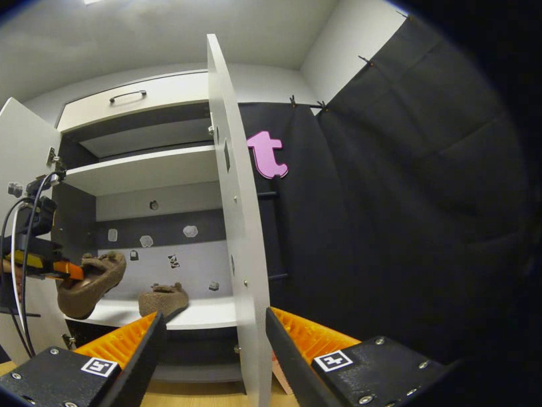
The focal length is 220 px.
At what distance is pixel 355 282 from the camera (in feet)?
3.342

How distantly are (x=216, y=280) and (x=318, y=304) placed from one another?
57.6cm

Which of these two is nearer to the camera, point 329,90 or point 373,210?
point 373,210

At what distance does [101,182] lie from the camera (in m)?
0.517

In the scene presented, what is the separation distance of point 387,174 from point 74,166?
51.06 inches

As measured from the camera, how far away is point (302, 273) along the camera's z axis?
0.970 meters

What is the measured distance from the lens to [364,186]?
1051 mm

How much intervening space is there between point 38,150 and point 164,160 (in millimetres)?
388

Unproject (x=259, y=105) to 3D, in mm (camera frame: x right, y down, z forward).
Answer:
(-37, -718, 1257)

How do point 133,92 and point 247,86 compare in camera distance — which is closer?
point 133,92

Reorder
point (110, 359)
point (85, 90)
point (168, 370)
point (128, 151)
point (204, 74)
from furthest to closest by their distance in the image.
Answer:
point (85, 90)
point (128, 151)
point (204, 74)
point (168, 370)
point (110, 359)

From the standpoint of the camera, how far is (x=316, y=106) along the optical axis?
137.0 centimetres

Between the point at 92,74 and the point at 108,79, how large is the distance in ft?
0.845

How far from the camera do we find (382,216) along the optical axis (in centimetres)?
94.1

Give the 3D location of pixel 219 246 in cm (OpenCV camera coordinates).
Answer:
(-17.6, 17.1, 71.8)

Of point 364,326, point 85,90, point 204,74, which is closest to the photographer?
point 204,74

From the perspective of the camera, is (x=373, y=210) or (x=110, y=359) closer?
(x=110, y=359)

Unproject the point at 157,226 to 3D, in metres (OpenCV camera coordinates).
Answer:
(-0.403, 0.095, 0.677)

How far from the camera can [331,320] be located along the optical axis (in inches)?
36.51

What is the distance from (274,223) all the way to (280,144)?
501 millimetres

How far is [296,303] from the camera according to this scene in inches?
36.27

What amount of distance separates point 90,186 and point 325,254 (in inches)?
42.37

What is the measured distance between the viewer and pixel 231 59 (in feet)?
6.555
